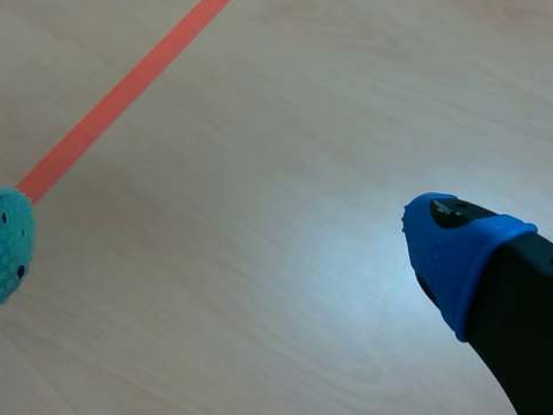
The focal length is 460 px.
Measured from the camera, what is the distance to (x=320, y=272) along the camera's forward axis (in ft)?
0.98

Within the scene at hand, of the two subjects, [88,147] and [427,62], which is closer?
[88,147]

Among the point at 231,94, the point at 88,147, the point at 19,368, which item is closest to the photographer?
the point at 19,368

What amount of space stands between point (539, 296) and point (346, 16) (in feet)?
1.21

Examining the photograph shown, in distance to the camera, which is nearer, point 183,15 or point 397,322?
point 397,322

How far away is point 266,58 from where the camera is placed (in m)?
0.37

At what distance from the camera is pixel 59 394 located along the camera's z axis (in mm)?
255

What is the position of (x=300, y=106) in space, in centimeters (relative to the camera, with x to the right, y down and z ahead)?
(1.9, -7.9, 35.1)

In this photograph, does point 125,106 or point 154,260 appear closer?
point 154,260

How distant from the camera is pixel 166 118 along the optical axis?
335 millimetres

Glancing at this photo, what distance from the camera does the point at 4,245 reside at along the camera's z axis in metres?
0.10

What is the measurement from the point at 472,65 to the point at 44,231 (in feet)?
1.17

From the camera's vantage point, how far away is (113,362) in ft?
0.87

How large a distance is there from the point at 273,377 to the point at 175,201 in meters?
0.13

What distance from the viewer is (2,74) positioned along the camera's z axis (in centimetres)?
33.7

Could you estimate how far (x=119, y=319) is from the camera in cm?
27.5

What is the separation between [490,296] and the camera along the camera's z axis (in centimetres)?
8.5

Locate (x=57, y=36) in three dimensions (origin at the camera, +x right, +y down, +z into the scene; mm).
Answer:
(-177, -138, 356)

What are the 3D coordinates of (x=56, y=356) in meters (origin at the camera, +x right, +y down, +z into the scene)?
(-0.130, 0.088, 0.262)

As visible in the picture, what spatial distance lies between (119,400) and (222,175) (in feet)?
0.51

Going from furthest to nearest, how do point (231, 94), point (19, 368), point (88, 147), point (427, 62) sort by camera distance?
point (427, 62) → point (231, 94) → point (88, 147) → point (19, 368)

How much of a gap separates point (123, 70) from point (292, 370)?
0.833 ft

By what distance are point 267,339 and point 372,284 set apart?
0.254 ft
